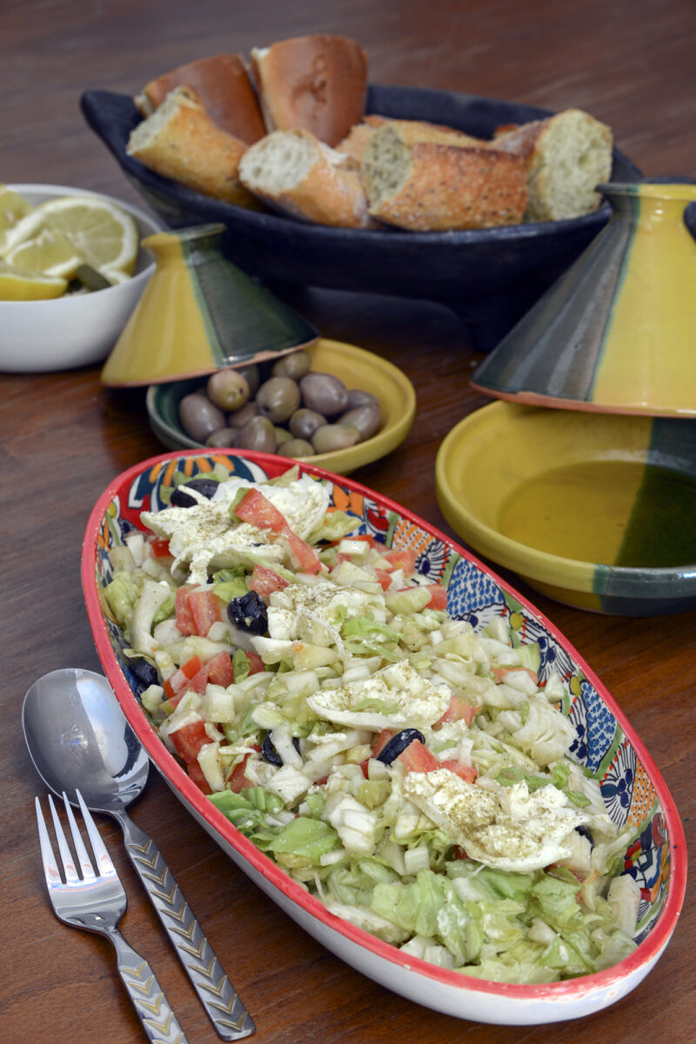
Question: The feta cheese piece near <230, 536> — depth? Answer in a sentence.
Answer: The camera is separated from the feta cheese piece near <230, 536> by 26.9 inches.

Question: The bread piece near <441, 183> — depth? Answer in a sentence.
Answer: The camera is separated from the bread piece near <441, 183> by 33.8 inches.

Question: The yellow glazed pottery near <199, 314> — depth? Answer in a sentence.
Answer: The camera is separated from the yellow glazed pottery near <199, 314> by 33.3 inches.

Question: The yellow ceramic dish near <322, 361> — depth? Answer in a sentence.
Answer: The camera is separated from the yellow ceramic dish near <322, 361> by 34.9 inches.

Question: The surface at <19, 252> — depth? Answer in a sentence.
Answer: The camera is separated from the surface at <19, 252> by 37.0 inches.

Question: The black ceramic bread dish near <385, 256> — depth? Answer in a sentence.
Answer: The camera is separated from the black ceramic bread dish near <385, 256> by 33.9 inches.

